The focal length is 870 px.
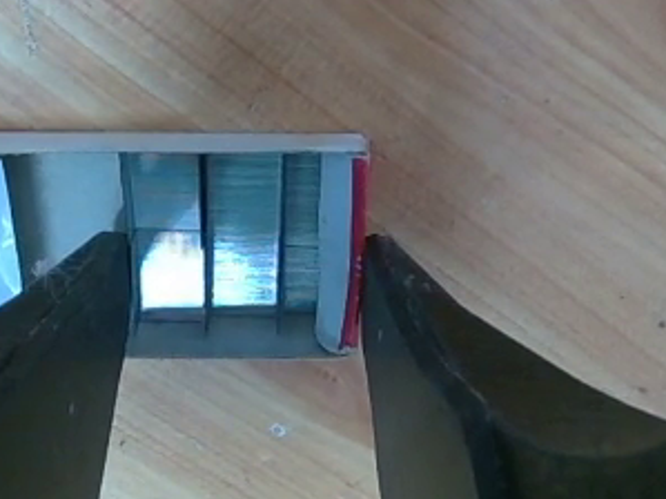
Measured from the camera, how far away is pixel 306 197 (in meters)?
0.145

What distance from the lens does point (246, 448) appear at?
0.176 meters

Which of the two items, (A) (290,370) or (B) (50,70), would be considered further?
(A) (290,370)

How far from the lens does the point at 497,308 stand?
16.2cm

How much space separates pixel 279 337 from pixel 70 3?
2.67 inches

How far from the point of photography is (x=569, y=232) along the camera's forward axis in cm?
15.5

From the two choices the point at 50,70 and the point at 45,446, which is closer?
the point at 45,446

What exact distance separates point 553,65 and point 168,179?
0.065 m

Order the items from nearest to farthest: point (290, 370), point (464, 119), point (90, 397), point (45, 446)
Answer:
point (45, 446), point (90, 397), point (464, 119), point (290, 370)

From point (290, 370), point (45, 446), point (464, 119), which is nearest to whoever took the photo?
point (45, 446)

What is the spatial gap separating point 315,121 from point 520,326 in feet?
0.183

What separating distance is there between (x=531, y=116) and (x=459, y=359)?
63 mm

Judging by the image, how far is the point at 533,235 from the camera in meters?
0.155

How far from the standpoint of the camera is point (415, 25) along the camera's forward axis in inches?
5.32

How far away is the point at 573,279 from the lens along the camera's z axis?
160mm

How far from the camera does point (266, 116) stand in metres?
0.141

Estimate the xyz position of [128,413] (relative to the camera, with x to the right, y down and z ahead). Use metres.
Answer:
(-0.040, 0.031, 0.170)

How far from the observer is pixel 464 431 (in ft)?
0.249

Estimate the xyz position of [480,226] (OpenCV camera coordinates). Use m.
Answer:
(0.025, -0.004, 0.154)

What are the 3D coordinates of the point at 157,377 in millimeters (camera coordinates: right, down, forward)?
(-33, 24, 166)

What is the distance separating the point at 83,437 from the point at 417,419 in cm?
4.7

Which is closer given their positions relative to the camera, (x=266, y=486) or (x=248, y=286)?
(x=248, y=286)

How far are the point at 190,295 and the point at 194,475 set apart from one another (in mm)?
45
